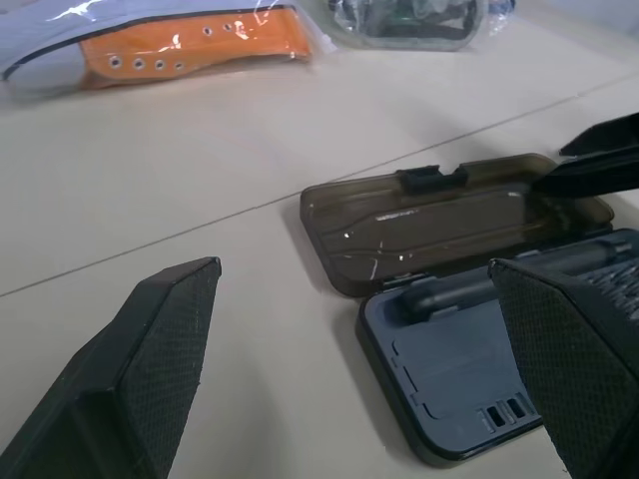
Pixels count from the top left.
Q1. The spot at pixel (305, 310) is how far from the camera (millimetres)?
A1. Approximately 197 millimetres.

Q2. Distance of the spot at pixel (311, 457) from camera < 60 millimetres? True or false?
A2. false

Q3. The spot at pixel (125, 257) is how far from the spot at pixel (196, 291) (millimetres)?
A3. Around 144 millimetres.

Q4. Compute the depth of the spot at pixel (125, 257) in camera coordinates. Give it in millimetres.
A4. Maybe 208 millimetres.

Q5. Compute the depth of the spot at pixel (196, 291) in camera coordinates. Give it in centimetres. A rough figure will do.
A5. It's roughly 9 centimetres from the lens.

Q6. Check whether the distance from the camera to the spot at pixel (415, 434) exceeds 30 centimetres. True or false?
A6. false

